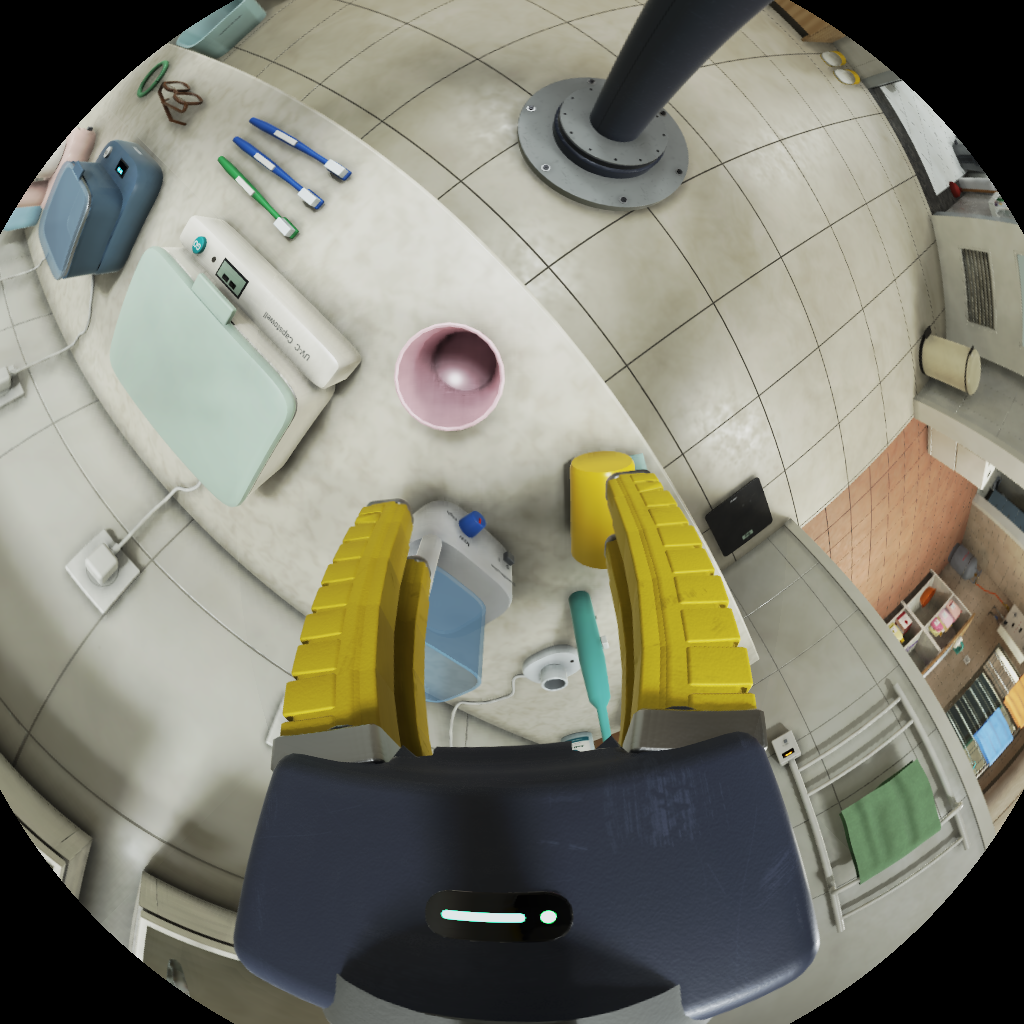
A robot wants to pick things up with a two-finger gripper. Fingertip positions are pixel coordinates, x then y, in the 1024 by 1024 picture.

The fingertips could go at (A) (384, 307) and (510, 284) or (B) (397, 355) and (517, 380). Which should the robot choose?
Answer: B

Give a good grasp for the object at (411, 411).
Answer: [[411, 328], [497, 414]]

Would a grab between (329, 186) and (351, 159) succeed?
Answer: Yes

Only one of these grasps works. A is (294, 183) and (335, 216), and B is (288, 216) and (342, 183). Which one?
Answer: A

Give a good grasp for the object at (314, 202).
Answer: [[302, 211], [326, 186]]

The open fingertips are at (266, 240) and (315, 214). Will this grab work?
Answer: No

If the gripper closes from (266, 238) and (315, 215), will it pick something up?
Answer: No

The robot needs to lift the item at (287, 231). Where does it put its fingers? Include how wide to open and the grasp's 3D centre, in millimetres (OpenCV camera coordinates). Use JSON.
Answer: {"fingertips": [[278, 240], [300, 215]], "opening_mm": 32, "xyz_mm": [-209, -267, 204]}

